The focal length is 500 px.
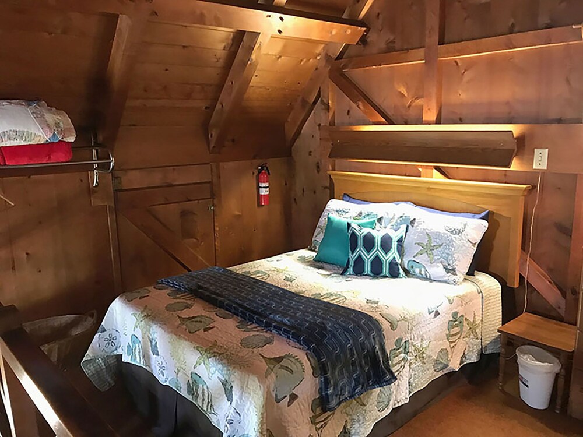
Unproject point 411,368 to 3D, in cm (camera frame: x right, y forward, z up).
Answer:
(61, 254, -76)

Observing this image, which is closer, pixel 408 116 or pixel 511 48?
pixel 511 48

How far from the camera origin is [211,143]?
399 cm

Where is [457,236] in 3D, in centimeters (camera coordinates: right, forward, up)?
(100, 301, -11)

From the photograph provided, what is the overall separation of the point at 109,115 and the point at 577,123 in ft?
9.23

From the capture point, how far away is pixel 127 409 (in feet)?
8.97

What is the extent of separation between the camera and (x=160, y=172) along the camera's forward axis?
3799 millimetres

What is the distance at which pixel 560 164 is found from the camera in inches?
109

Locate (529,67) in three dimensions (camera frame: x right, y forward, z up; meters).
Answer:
(1.39, 2.92, 0.88)

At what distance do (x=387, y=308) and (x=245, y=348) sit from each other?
2.66 ft

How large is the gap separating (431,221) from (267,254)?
1.88m

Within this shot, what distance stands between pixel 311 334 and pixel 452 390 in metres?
1.20

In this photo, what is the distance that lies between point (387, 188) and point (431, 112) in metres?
0.64

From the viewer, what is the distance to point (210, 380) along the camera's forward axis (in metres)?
2.08

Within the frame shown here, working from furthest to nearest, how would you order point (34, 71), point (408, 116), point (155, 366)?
point (408, 116) → point (34, 71) → point (155, 366)

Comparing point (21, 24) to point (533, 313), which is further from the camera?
point (533, 313)

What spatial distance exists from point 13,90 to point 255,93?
1.67m

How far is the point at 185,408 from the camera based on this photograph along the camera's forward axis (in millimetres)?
2332

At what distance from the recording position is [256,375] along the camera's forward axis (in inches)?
76.4

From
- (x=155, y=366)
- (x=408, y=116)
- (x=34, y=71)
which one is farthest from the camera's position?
(x=408, y=116)

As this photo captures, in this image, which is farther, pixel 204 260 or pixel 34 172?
pixel 204 260

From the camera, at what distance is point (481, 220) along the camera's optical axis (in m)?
3.03

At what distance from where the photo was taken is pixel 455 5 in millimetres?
3193
